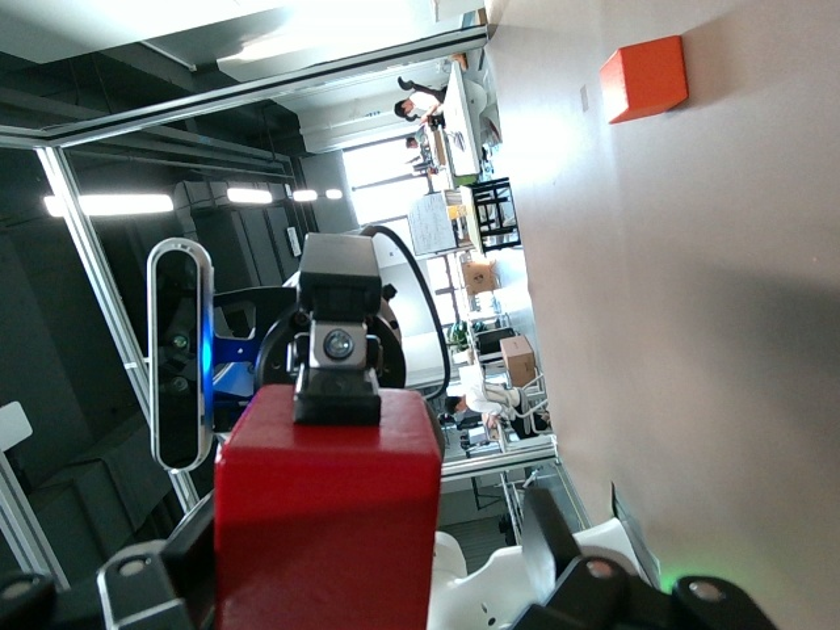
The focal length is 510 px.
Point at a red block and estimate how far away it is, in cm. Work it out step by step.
Position in the image: (328, 508)
Opposite edges: (215, 507), (437, 507)
Apparent size = 437 - 215 = 222 px
Physical size ≈ 5.0 cm
Depth = focal length * physical size / apparent size = 510 * 5.0 / 222 = 11.5 cm
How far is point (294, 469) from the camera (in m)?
0.113
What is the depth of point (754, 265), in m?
0.348
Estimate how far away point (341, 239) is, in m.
0.167
